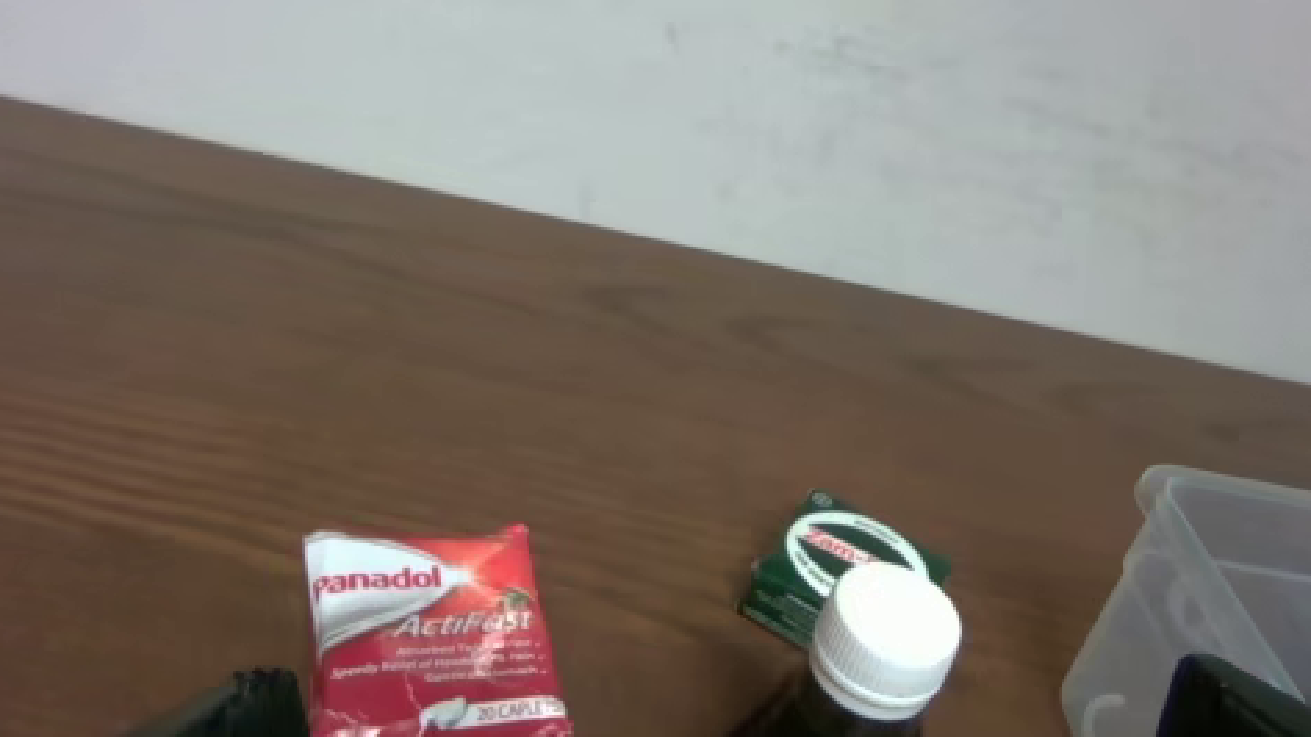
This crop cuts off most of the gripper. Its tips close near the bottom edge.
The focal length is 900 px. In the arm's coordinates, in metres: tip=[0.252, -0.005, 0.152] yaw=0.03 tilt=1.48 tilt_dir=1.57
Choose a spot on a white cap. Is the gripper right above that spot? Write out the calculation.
White cap: at (888, 622)
Where the gripper would land: below the picture
Gap right in the picture ≈ 0.053 m
Gap up in the picture ≈ 0.076 m
Picture right, in the arm's axes = (cos(yaw), sin(yaw)) = (cos(0.03), sin(0.03)) = (1.000, 0.030)
Picture up, in the arm's axes = (-sin(yaw), cos(yaw)) = (-0.030, 1.000)
Move = gap right × picture right + gap up × picture up = 0.053 × (1.000, 0.030) + 0.076 × (-0.030, 1.000) = (0.051, 0.078) m
Target = tip + move = (0.252, -0.005) + (0.051, 0.078) = (0.303, 0.073) m
Distance to move = √(0.051² + 0.078²) = 0.093 m
Lined up (within 0.02 m)? 0.093 ≥ 0.02, so no
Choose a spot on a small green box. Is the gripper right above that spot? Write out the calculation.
Small green box: at (832, 538)
Where the gripper would land: below the picture
Gap right in the picture ≈ 0.082 m
Gap up in the picture ≈ 0.204 m
Picture right, in the arm's axes = (cos(yaw), sin(yaw)) = (cos(0.03), sin(0.03)) = (1.000, 0.030)
Picture up, in the arm's axes = (-sin(yaw), cos(yaw)) = (-0.030, 1.000)
Move = gap right × picture right + gap up × picture up = 0.082 × (1.000, 0.030) + 0.204 × (-0.030, 1.000) = (0.076, 0.206) m
Target = tip + move = (0.252, -0.005) + (0.076, 0.206) = (0.328, 0.201) m
Distance to move = √(0.076² + 0.206²) = 0.220 m
Lined up (within 0.02 m)? 0.220 ≥ 0.02, so no
